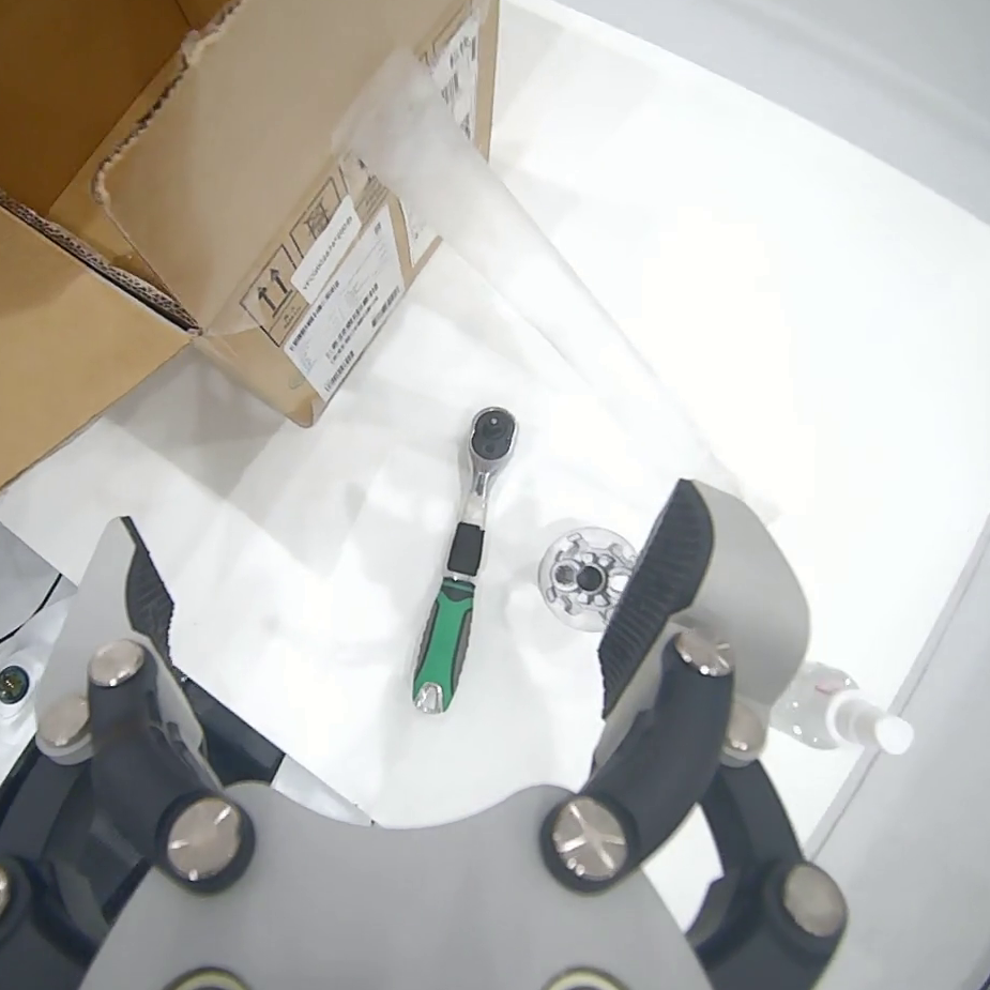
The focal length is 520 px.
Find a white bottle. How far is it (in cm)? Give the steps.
Location: (825, 712)
Edges: (831, 748), (859, 690)
Span in pixels = sqrt((859 - 831)**2 + (748 - 690)**2) = 64 px
Real span ~ 2.8 cm
Distance = focal length * real span / span in pixels = 520 * 2.8 / 64 = 22.8 cm
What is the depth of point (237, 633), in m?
0.366
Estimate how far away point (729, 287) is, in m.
0.360
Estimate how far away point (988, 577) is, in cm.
88.4
